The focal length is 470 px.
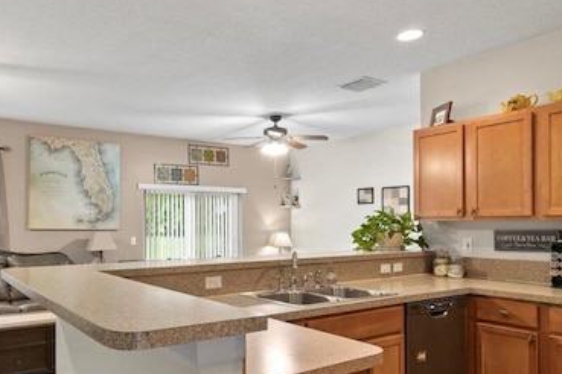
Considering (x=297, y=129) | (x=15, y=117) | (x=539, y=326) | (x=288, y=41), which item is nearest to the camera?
(x=539, y=326)

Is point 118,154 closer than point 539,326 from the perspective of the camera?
No

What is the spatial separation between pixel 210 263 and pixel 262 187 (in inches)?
214

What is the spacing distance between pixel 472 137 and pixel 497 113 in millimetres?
312

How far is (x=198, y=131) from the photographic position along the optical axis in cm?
671

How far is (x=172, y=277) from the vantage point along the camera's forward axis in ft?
8.56

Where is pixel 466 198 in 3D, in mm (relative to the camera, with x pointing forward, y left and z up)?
(3733, -1343, -103)

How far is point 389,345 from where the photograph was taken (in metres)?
2.86

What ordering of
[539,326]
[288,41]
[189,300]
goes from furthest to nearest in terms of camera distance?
[288,41]
[539,326]
[189,300]

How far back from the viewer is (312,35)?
11.7 feet

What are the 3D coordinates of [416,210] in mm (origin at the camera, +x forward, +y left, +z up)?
(4050, -1077, -209)

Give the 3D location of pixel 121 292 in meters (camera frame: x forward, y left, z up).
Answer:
(1.51, 0.55, -0.36)

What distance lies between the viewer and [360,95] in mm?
5184

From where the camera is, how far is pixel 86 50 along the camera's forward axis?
3.57m

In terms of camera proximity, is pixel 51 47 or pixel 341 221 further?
pixel 341 221

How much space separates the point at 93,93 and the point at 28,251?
2454 mm

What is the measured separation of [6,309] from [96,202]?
203cm

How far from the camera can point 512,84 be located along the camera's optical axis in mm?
3869

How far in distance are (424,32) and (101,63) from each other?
8.14 ft

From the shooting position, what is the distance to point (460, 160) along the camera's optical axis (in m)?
3.78

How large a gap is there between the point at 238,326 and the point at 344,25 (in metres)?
2.75

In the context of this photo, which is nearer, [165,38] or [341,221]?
[165,38]

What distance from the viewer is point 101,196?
630 centimetres
